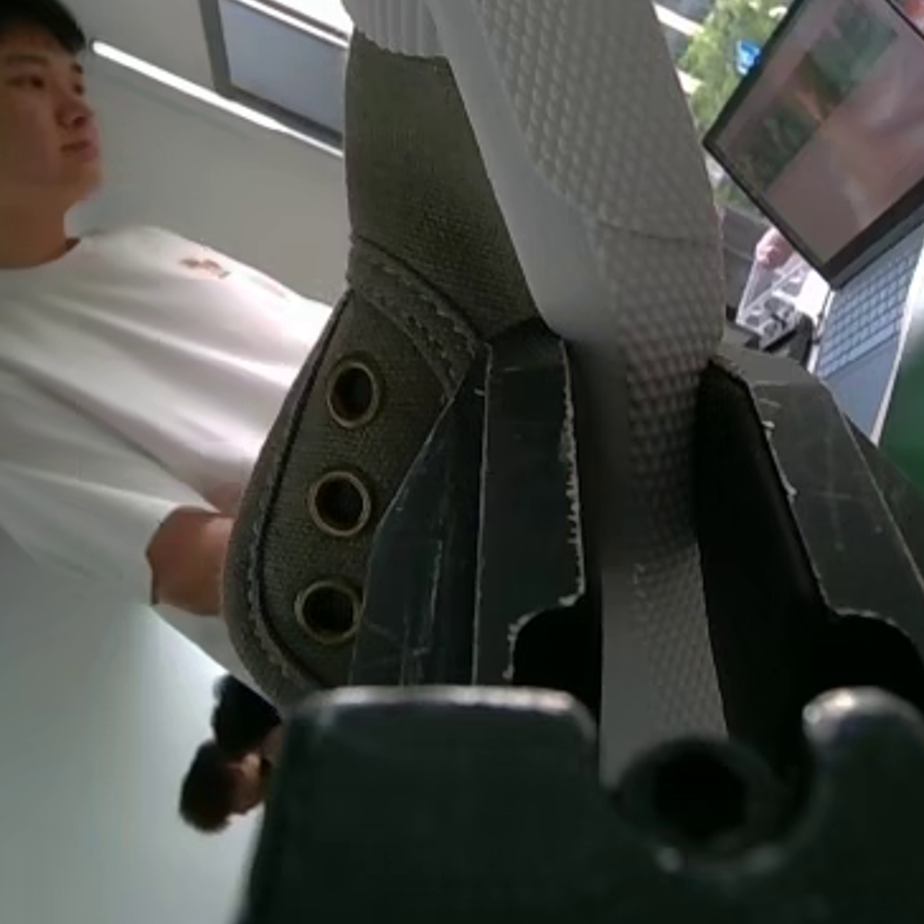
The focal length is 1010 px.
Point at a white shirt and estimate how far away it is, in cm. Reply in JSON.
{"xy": [90, 394], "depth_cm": 86.9}
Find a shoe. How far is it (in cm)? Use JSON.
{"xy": [524, 153], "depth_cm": 8.6}
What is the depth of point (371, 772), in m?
0.053
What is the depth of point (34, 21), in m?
0.898
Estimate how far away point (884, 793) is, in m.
0.054
